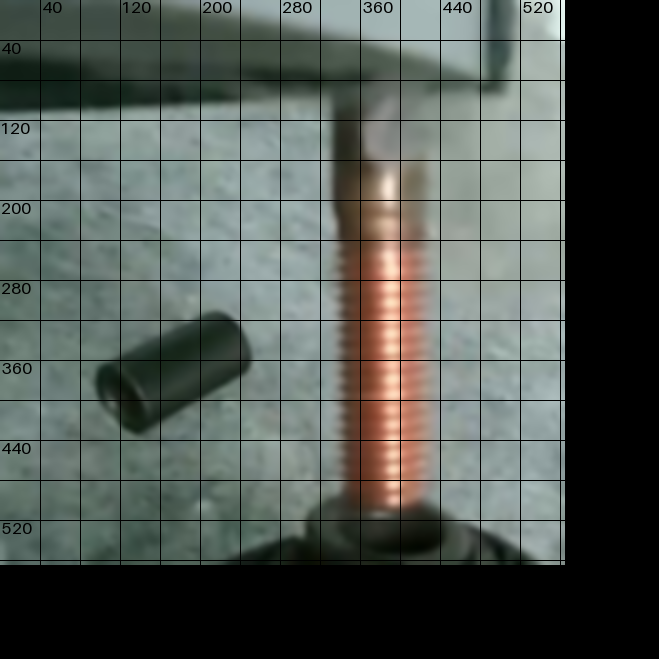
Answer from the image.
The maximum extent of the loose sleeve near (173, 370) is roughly 0.037 m.
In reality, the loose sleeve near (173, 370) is 0.018 m wide.
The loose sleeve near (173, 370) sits 0.236 m from the camera.
